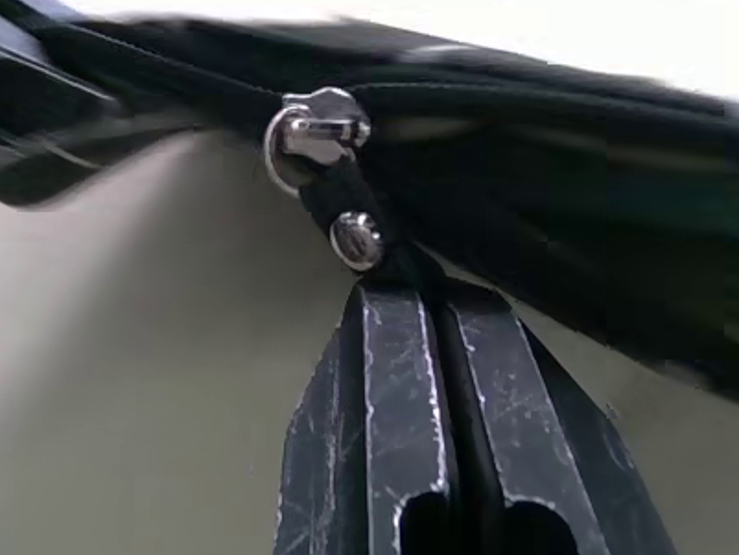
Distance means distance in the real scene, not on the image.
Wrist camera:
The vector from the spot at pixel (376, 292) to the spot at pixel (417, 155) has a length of 2.0 cm.
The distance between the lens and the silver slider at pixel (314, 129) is 9.3 cm.
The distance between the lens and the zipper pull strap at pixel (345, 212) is 9.4 cm.
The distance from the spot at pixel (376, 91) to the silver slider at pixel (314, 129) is 0.9 cm.
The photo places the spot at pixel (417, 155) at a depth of 9.2 cm.
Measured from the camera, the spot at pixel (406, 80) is 9.1 cm away.
